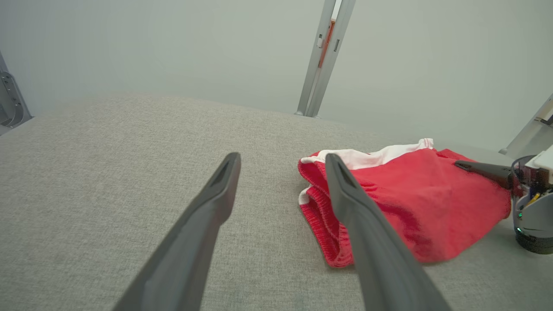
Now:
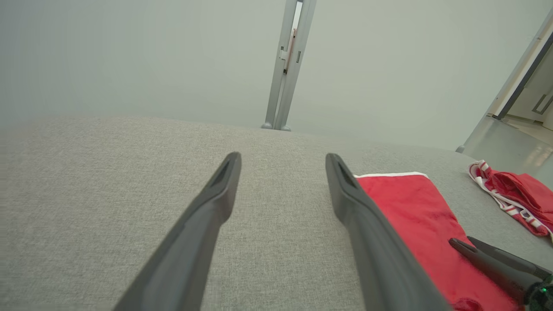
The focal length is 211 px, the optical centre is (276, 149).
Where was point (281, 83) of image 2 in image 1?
[316, 70]
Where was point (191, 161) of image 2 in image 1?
[235, 139]
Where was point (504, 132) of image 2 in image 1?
[552, 139]
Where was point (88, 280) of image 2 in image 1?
[154, 231]
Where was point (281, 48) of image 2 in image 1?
[320, 36]
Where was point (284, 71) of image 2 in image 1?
[320, 58]
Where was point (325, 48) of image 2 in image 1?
[365, 36]
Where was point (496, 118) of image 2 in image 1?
[545, 123]
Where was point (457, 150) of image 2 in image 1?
[500, 151]
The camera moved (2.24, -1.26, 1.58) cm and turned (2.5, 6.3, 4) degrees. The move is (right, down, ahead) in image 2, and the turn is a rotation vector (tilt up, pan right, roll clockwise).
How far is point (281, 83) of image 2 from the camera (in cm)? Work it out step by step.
Match in image 1: (316, 70)
Lens distortion: small
Without the rotation = (316, 70) rotated by (-2.5, -6.3, -4) degrees = (287, 80)
Parallax in x = 287 - 281 = 6 px, too small to triangulate
Estimated depth ~ 71.2 cm
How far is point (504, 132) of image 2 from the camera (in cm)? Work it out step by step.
Match in image 1: (552, 139)
Lens distortion: too large to triangulate
Estimated depth ~ 283.4 cm
